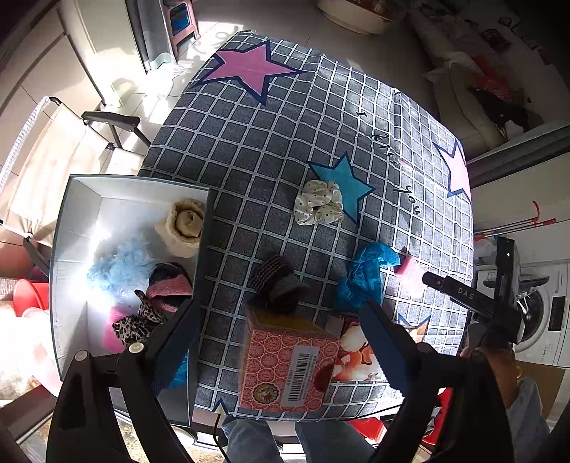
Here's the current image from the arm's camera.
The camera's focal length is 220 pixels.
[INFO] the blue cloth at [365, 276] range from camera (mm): 327
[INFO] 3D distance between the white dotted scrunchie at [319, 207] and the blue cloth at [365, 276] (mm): 132
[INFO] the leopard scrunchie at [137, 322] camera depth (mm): 233
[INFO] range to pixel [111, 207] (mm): 266
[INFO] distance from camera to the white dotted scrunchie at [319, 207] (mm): 317
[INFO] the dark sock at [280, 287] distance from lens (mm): 268
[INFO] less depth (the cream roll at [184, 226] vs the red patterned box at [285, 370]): red patterned box
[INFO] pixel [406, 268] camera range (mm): 346
